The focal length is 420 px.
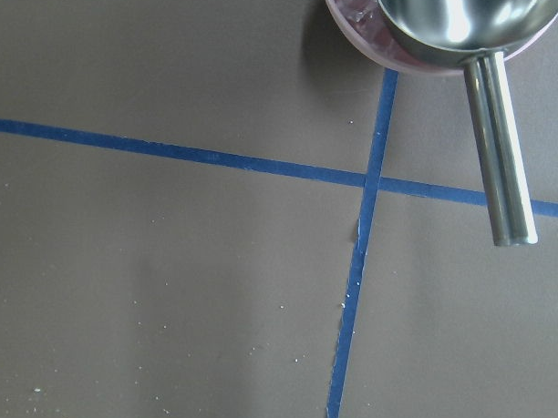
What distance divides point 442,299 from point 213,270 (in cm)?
17.6

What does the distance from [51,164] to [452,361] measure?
0.343 m

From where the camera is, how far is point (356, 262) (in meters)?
0.320

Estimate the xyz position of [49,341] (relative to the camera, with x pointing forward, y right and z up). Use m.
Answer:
(0.332, -0.180, -0.105)

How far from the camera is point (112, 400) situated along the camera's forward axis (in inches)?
13.19

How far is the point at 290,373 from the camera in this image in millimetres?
329

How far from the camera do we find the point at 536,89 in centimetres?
30.6

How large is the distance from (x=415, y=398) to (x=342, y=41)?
27.8 cm

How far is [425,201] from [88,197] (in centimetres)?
25.5

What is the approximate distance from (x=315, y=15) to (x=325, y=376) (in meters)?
0.274

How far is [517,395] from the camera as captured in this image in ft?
1.068

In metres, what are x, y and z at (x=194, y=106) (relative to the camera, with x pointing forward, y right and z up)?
(0.314, -0.063, 0.077)

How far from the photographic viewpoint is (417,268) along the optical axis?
1.048 feet

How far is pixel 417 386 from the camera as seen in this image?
0.327 m

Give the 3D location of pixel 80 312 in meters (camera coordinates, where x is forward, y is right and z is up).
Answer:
(0.330, -0.155, -0.081)

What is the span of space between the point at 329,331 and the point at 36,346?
23.1 centimetres

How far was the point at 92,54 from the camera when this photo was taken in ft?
1.026

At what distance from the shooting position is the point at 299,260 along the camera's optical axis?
0.321 metres
